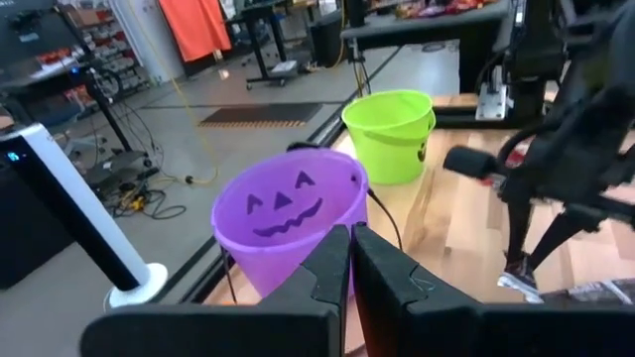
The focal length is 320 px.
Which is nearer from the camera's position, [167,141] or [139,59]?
[167,141]

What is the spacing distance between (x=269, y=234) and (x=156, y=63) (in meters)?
6.113

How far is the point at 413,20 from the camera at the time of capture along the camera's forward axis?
92.1 cm

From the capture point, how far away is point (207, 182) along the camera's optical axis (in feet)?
8.359

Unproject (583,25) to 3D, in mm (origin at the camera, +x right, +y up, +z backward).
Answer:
(197, 117, -238)

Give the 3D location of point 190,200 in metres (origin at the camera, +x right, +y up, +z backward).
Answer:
(-0.965, -0.141, -2.374)

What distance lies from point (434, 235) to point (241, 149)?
268.0cm

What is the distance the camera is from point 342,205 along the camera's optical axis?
1.398 feet

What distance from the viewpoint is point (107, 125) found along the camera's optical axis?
156.95 inches

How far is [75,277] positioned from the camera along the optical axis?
1.925 m

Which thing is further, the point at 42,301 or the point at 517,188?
the point at 42,301

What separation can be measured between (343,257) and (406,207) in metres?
0.426

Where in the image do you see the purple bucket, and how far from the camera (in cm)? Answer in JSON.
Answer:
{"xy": [288, 213], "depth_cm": 45.0}

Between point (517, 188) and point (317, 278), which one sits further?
point (517, 188)

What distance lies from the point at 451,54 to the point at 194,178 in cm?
318.9

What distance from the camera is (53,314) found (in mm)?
1699

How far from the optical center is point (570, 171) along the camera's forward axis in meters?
0.227

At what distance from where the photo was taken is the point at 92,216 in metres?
1.415
